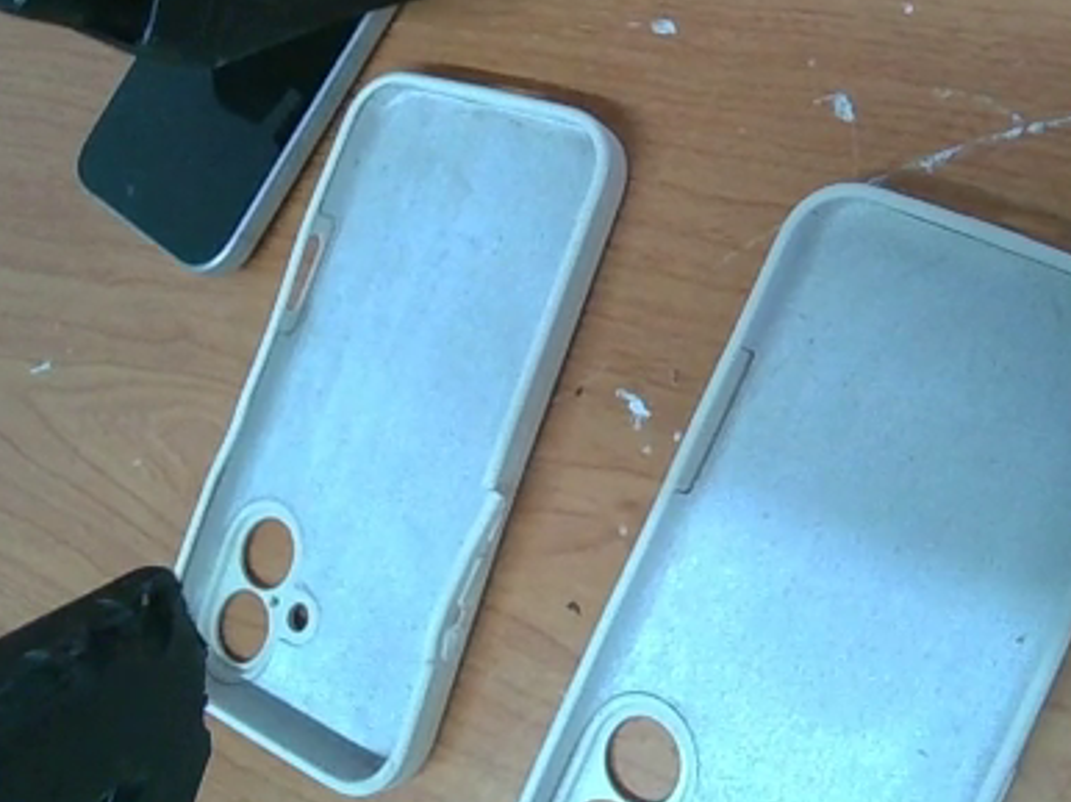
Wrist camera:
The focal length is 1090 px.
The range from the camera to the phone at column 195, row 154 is 28.1 cm.
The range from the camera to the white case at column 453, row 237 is 25.6 cm.
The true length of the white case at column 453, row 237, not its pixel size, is 15.4 cm.
